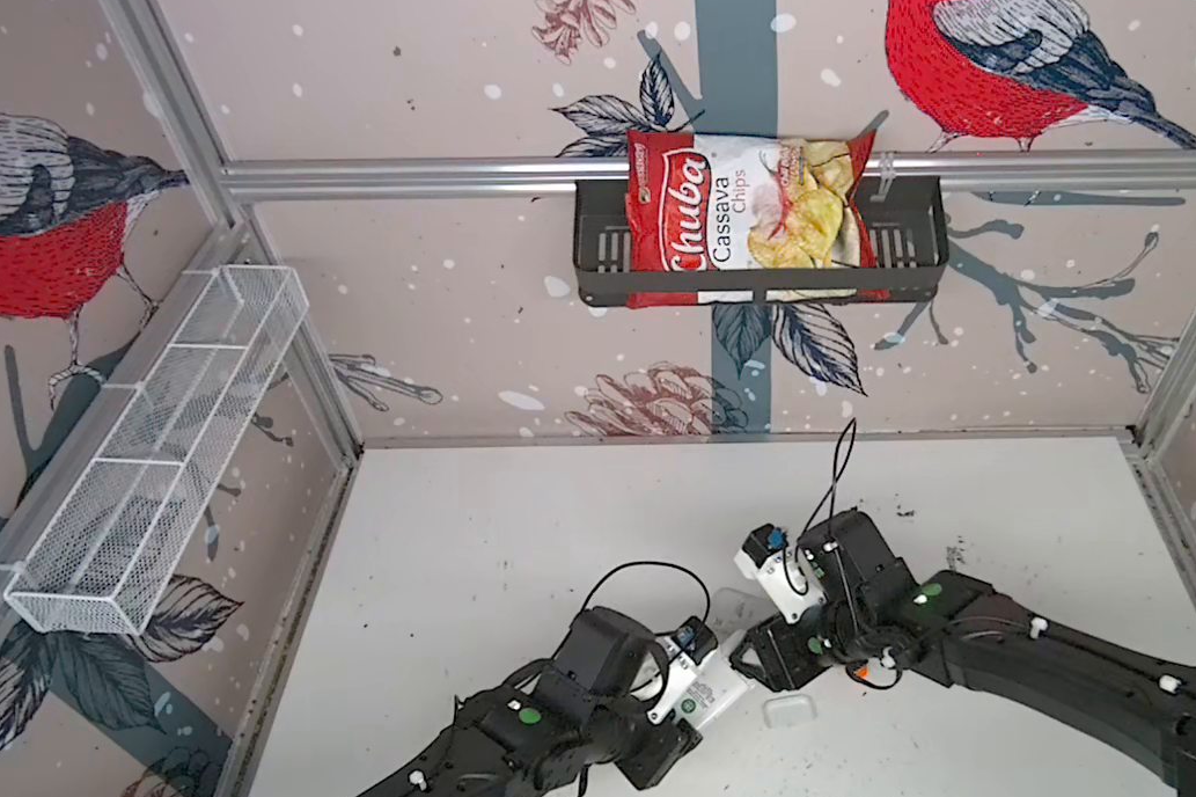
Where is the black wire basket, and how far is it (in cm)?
(911, 235), 96.0 cm
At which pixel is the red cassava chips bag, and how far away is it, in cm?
(699, 203), 88.5 cm
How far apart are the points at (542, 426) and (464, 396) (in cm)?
11.9
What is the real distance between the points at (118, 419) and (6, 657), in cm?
21.7
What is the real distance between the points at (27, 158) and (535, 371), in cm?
59.1
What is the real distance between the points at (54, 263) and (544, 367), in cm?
56.1
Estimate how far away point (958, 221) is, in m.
1.03
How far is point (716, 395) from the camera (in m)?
1.23
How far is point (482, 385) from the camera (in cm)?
121.0
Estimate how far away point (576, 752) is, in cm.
61.2
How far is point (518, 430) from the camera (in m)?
1.26
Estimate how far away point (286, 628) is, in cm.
109.5
